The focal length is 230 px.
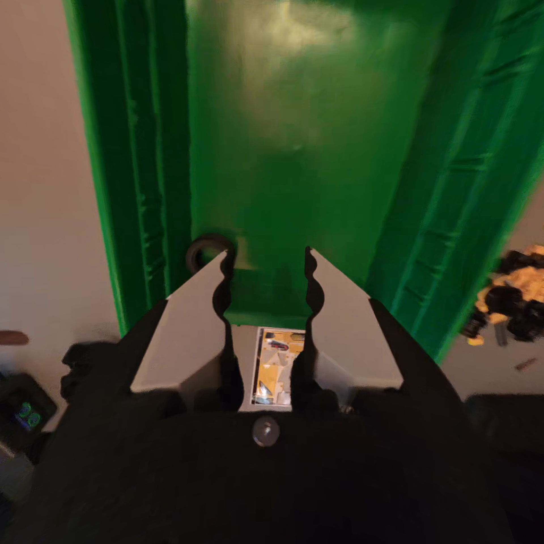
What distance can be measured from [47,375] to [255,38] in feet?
1.364

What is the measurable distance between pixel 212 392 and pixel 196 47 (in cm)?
22.4

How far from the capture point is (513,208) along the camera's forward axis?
11.8 centimetres

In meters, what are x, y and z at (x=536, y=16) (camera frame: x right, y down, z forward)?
(0.129, -0.125, 0.112)

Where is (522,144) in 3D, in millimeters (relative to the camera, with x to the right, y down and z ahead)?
(127, -64, 115)

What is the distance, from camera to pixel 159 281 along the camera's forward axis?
170 mm

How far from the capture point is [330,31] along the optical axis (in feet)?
0.536

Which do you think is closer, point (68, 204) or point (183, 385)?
point (183, 385)

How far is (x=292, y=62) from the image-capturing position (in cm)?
17.0

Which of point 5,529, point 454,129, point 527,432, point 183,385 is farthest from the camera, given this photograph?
point 5,529

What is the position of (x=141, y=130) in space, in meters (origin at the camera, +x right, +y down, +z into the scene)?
(-0.073, -0.079, 0.127)

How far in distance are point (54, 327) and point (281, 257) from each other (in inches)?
10.51

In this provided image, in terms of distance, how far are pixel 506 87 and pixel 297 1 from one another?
5.62 inches

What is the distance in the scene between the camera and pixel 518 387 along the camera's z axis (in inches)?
12.33

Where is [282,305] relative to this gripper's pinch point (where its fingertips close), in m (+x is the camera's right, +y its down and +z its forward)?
(0.010, 0.047, 0.065)

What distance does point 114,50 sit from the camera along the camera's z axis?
10.4 cm

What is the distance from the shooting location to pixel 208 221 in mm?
213

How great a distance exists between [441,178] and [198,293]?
0.177 metres

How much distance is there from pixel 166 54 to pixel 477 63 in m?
0.189

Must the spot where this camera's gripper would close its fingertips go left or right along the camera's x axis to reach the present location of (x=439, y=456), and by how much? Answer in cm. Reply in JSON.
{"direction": "right", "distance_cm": 3.6}

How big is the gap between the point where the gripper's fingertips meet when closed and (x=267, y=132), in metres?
0.105

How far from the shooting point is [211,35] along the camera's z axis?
0.162 m

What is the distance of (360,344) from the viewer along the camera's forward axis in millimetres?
74

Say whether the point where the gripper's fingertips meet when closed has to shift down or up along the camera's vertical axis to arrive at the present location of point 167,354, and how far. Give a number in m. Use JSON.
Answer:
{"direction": "down", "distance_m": 0.040}

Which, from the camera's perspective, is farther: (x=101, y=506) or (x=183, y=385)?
(x=183, y=385)

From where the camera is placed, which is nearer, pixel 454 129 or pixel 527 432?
pixel 454 129

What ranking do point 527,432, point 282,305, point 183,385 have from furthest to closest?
point 527,432, point 282,305, point 183,385
